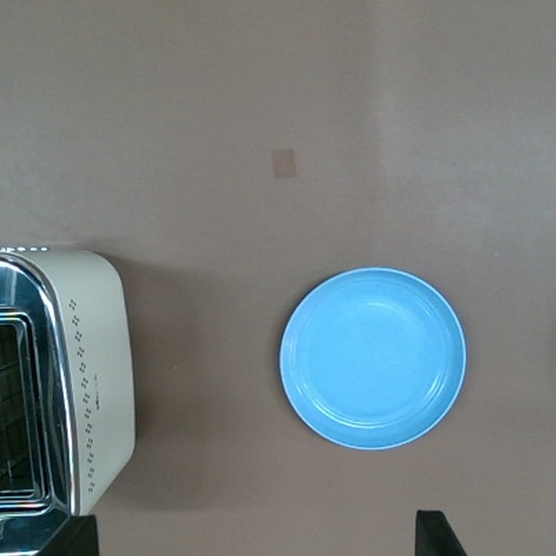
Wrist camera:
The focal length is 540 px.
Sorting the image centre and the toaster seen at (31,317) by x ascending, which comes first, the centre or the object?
the object
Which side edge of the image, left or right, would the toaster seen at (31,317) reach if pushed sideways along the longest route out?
right
